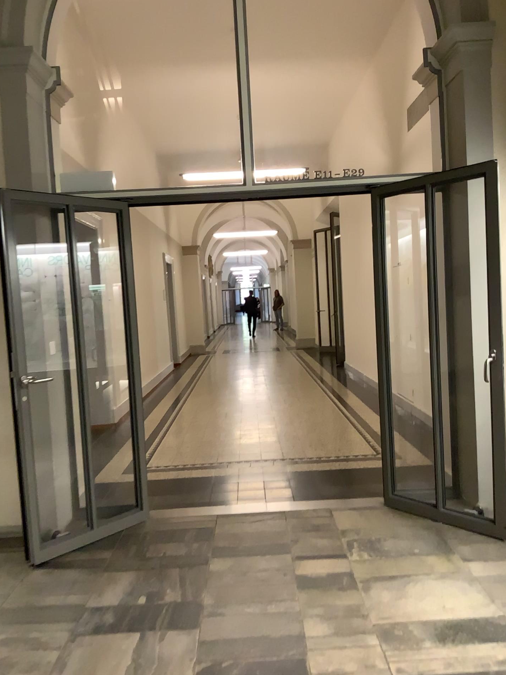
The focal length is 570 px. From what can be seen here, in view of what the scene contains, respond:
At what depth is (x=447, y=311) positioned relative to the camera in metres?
3.59

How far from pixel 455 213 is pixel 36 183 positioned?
2632mm

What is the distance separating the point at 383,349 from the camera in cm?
381

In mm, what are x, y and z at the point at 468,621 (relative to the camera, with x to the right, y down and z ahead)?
(934, 1228, 2471)

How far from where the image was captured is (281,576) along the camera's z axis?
2941mm

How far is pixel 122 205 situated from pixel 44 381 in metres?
1.24

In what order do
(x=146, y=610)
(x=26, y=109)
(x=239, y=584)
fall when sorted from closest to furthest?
(x=146, y=610), (x=239, y=584), (x=26, y=109)

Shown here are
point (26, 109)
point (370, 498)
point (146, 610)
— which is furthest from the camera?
point (370, 498)

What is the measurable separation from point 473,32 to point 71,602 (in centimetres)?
398

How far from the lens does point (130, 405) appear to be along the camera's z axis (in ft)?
12.4

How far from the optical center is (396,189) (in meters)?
3.53

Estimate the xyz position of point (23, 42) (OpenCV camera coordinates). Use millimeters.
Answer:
(-1430, -1837, 3540)

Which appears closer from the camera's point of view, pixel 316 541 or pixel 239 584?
pixel 239 584

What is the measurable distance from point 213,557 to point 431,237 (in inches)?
88.6

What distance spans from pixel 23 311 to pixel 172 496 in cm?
175

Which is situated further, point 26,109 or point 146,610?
point 26,109

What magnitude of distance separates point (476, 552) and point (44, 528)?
99.8 inches

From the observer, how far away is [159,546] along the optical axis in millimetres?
3372

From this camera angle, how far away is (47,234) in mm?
3678

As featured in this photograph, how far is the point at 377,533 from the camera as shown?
133 inches

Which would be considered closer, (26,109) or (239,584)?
(239,584)

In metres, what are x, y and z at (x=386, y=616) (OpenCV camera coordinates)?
(0.59, 1.24, 2.54)

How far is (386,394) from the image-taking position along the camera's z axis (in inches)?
150
